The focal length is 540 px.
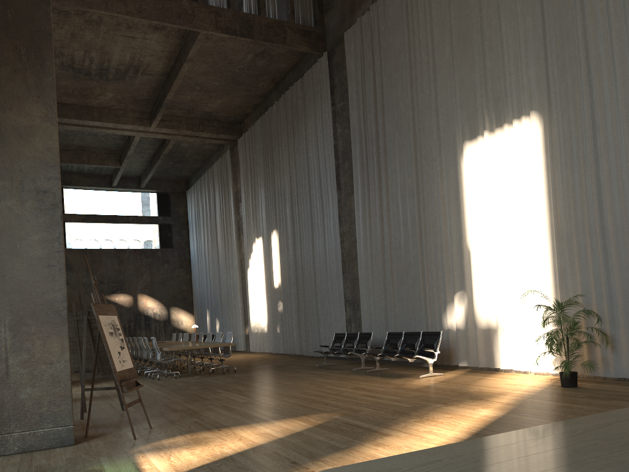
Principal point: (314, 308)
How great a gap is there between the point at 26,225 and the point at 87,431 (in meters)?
2.41

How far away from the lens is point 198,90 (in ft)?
61.2

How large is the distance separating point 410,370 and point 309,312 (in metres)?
6.03

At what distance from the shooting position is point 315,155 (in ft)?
52.3

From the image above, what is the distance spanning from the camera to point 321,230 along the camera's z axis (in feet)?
52.1

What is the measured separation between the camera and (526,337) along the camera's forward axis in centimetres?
940

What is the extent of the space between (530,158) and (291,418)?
6079mm

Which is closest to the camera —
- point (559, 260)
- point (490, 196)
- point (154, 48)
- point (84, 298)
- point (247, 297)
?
point (84, 298)

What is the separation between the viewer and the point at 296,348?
17.8m

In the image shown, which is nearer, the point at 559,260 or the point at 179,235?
the point at 559,260

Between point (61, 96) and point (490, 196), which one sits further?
point (61, 96)

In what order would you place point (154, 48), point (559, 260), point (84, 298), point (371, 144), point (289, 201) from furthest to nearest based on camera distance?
1. point (289, 201)
2. point (154, 48)
3. point (371, 144)
4. point (559, 260)
5. point (84, 298)

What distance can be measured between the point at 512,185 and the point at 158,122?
15279mm

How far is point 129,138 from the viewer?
22.6 metres

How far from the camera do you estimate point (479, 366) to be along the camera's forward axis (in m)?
10.3

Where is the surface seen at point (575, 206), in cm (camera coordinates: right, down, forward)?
(404, -159, 835)

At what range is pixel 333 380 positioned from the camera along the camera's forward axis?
34.2ft

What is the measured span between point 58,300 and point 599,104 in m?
7.87

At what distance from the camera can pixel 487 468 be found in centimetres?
294

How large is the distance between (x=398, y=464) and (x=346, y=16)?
46.8 ft

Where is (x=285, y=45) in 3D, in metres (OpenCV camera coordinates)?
(-0.81, -7.26, 14.90)

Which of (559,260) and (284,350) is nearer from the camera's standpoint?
(559,260)

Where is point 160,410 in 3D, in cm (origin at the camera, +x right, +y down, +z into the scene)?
(-230, 150, 803)
